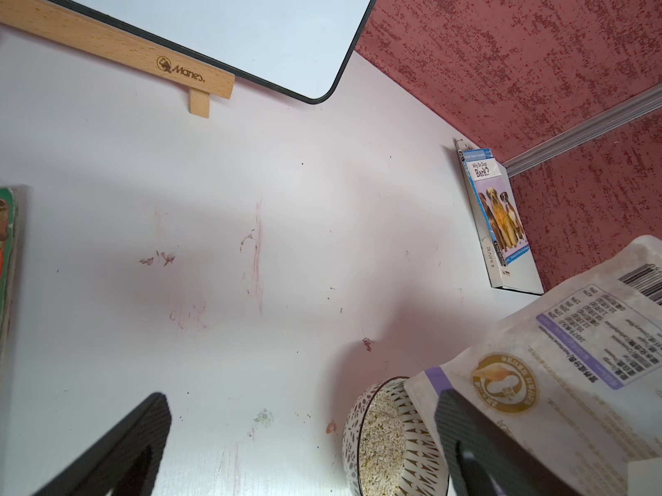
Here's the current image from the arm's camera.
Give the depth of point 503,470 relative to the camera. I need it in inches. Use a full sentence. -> From where the picture was taken, point 503,470 is about 2.8 in away.
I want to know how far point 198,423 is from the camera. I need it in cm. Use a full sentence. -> The estimated depth of point 198,423 from the camera is 20.1 cm.
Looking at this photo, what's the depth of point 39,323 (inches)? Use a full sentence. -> The camera sees point 39,323 at a depth of 6.3 in.
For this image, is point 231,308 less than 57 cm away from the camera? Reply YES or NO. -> YES
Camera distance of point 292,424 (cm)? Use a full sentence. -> Point 292,424 has a depth from the camera of 24.6 cm.
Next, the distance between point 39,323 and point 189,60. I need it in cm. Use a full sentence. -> The distance of point 39,323 from point 189,60 is about 20.9 cm.
